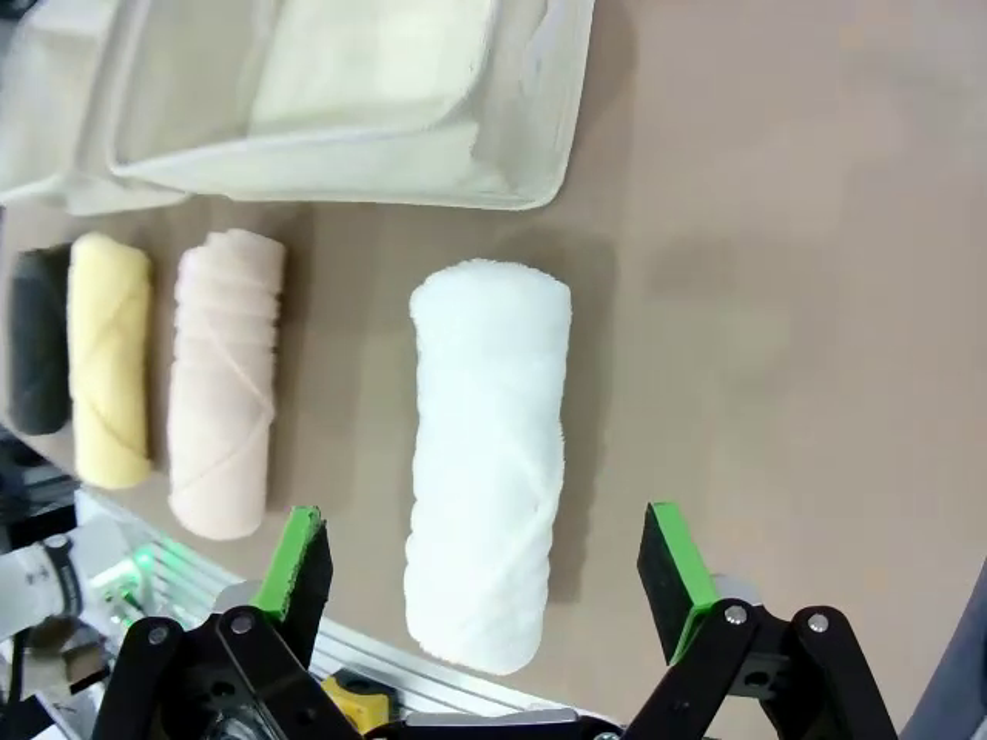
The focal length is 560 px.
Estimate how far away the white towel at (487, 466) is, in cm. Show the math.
True size ~ 7.7 cm
Edge pixels: (412, 465), (563, 468)
Size in pixels = sqrt((563 - 412)**2 + (468 - 465)**2) = 151 px
Depth = focal length * true size / size in pixels = 560 * 7.7 / 151 = 28.6 cm
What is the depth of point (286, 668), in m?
0.078
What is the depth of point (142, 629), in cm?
8.3
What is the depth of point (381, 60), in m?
0.342
